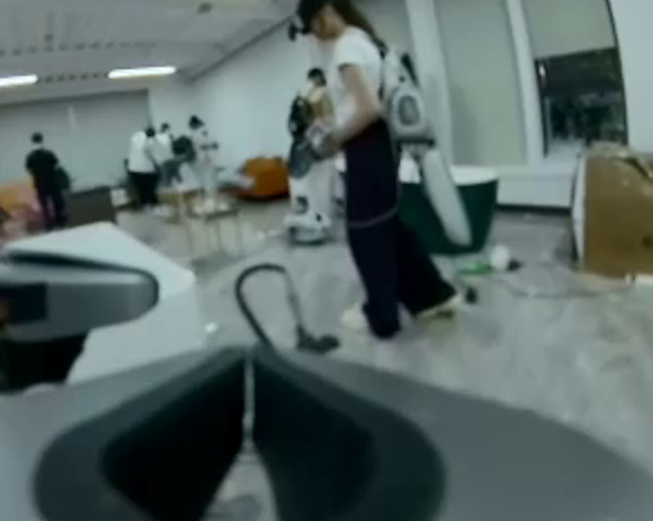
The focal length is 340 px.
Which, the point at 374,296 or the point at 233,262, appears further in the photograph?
the point at 233,262

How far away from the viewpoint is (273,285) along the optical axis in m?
2.236

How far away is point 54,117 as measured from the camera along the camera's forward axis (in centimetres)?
391.4

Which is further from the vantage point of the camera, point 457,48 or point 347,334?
point 457,48

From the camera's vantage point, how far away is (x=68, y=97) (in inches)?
154.58

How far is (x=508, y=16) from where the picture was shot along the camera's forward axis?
2.517m

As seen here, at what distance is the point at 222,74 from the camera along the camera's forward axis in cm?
527.1

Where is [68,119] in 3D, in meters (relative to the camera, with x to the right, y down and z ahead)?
(-4.134, -2.158, 4.056)

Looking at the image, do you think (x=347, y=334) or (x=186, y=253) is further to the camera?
(x=186, y=253)

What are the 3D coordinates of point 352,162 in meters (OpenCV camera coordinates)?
(0.108, -0.376, 1.281)

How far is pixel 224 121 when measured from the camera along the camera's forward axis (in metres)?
5.724

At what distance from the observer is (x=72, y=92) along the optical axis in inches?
155.03

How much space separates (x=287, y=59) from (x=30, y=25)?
142.88 inches

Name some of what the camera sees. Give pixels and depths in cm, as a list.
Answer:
- hose (244, 289): 217.9 cm

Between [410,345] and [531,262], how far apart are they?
45.88 inches

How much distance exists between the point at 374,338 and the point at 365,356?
139mm

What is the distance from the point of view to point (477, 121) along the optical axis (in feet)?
10.363

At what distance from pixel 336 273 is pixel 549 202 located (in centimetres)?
211.4
